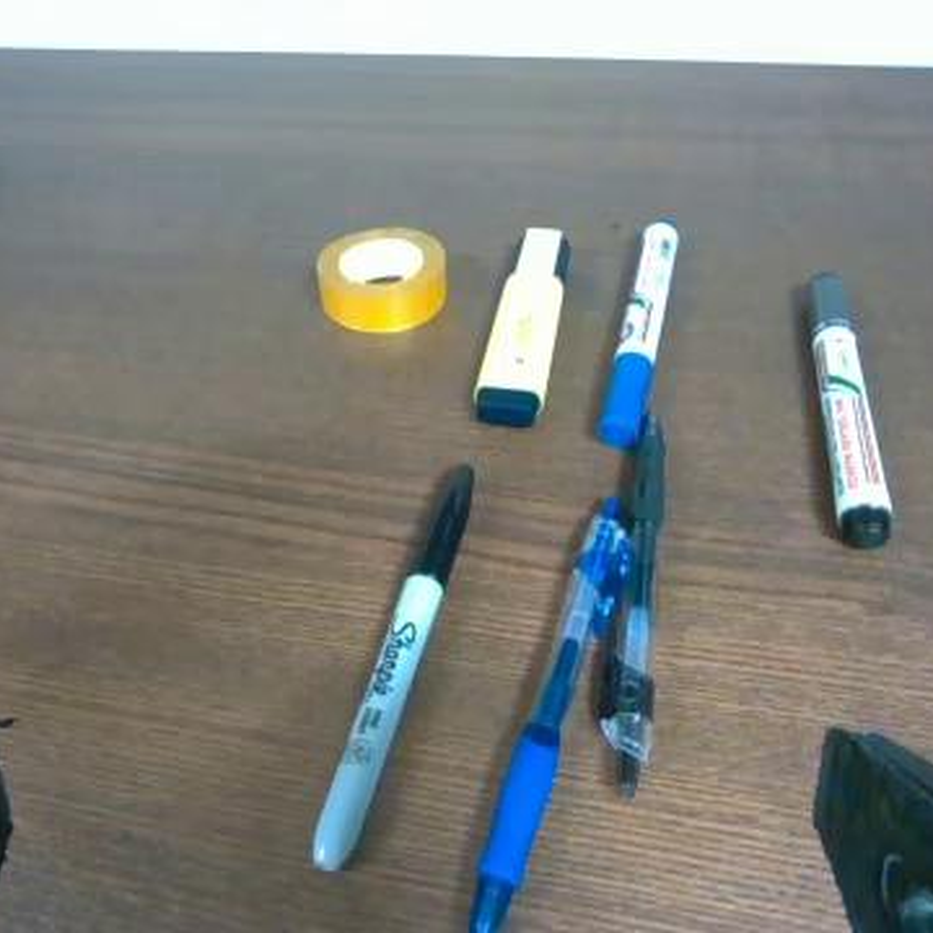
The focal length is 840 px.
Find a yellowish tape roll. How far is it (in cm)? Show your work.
Location: (379, 263)
Edge pixels: (321, 286), (444, 275)
Span in the image = sqrt((444 - 321)**2 + (286 - 275)**2) = 123 px
Physical span ~ 5.3 cm
Distance = focal length * physical span / span in the image = 840 * 5.3 / 123 = 36.2 cm
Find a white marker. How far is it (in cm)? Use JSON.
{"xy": [423, 584], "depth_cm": 25.7}
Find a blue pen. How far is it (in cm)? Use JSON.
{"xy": [602, 561], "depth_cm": 26.3}
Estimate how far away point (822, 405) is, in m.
0.306
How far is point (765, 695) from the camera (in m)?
0.239
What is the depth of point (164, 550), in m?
0.286
